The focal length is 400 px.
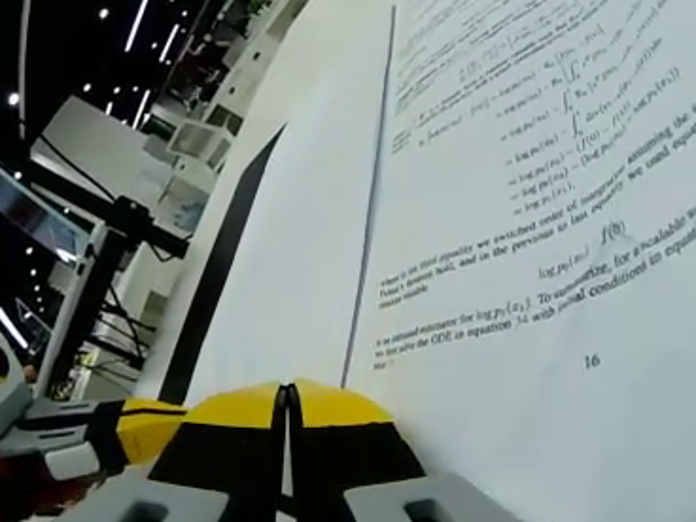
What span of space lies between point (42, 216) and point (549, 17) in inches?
22.73

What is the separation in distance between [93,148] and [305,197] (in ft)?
15.254

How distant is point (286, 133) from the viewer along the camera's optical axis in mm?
361

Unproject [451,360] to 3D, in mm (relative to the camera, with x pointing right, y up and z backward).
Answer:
(25, -24, -92)

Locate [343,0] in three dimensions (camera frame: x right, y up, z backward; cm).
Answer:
(0.6, 35.8, -47.3)

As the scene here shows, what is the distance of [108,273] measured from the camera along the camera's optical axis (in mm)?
496

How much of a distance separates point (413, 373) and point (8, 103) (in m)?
4.483

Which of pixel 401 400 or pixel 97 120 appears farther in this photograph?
pixel 97 120

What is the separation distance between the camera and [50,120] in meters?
3.653

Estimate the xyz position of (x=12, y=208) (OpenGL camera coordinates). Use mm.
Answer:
(-522, 67, -462)

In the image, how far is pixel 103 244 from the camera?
44.1 centimetres

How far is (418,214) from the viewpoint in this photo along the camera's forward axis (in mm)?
130

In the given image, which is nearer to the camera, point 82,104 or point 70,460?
point 70,460

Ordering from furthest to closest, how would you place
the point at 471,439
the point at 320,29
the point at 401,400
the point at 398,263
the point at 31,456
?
the point at 320,29, the point at 31,456, the point at 398,263, the point at 401,400, the point at 471,439

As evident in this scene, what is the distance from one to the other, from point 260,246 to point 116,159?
14.664ft

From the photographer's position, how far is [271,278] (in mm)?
219

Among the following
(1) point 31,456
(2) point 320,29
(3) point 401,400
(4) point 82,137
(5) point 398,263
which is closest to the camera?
(3) point 401,400

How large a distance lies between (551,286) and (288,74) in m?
0.554

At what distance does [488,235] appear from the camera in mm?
99

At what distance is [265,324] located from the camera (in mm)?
195

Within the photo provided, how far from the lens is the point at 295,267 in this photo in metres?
0.195

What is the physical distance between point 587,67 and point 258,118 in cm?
58.4

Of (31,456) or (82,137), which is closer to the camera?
(31,456)
